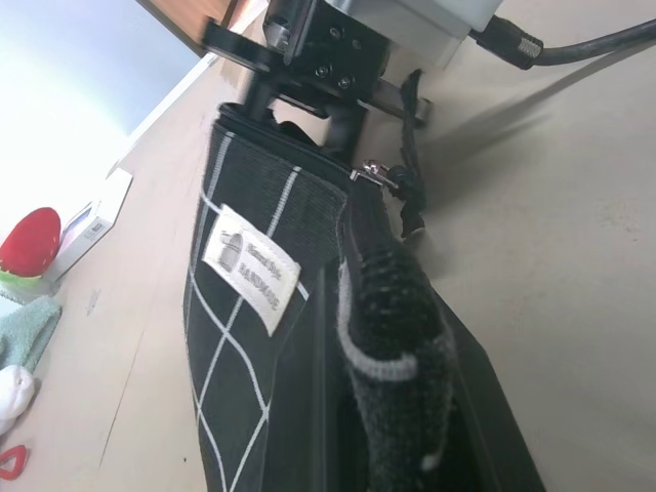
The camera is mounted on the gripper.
The distance between the lens and the white label at (252, 269) is 14.0 centimetres.
Straight-line distance, the spot at (117, 164) to the spot at (645, 196): 82.0 centimetres.
The spot at (645, 196) sits 10.6 centimetres from the camera.
Straight-line distance, the spot at (643, 107) to the white label at (252, 269): 13.2 centimetres.
Seen from the camera, the spot at (37, 257) lies at a depth of 55.5 centimetres.
